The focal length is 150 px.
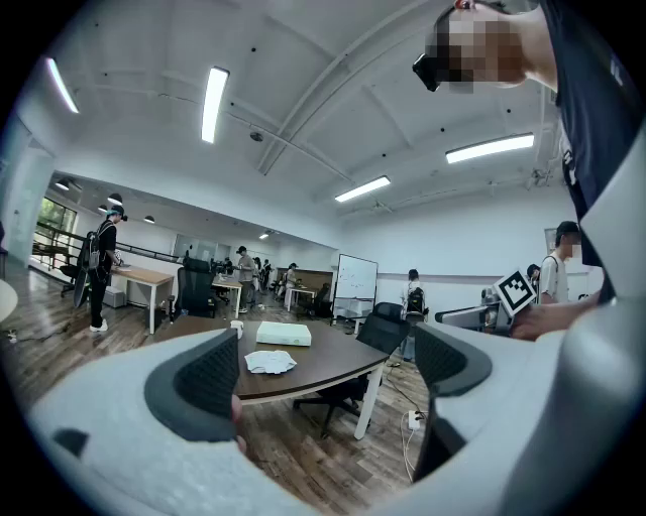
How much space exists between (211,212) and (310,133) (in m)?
2.588

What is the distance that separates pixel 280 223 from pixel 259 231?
2465 mm

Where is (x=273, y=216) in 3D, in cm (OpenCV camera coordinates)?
(-136.9, -97.0, 357.3)

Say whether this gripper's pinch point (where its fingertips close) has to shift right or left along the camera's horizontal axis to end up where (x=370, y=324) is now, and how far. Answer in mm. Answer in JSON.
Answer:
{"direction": "right", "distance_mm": 434}

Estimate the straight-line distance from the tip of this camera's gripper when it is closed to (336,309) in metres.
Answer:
4.192

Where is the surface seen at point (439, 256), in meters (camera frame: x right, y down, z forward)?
(2.306, 0.023, 2.779)

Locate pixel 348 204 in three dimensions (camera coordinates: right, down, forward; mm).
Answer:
(587, -1513, 4337)

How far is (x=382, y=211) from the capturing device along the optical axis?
4041 millimetres

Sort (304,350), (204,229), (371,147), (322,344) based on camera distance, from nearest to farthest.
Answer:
(304,350), (322,344), (371,147), (204,229)

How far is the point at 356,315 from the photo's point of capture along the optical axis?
136.94 inches

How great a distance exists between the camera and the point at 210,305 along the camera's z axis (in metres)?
2.038

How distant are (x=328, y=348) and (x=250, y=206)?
136.07 inches

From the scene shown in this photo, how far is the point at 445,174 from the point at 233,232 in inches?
250.72

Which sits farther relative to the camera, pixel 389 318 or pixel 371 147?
pixel 371 147

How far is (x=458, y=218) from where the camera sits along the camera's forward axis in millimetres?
2542

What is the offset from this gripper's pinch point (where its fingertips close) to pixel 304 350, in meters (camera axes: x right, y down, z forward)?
(-0.154, 0.517, 0.714)

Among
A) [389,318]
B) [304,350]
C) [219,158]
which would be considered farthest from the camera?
[219,158]

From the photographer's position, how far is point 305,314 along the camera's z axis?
443.8 centimetres

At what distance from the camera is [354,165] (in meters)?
2.979

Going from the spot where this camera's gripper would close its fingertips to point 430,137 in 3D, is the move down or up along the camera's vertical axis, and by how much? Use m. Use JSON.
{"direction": "up", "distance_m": 1.961}

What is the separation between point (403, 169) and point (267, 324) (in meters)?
3.304

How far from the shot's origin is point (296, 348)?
2.722ft

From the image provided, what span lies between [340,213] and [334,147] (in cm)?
230.4

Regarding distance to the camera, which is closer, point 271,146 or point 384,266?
point 271,146

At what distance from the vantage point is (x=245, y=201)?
318.7 cm

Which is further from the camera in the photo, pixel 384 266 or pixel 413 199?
pixel 384 266

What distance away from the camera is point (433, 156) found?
2.074m
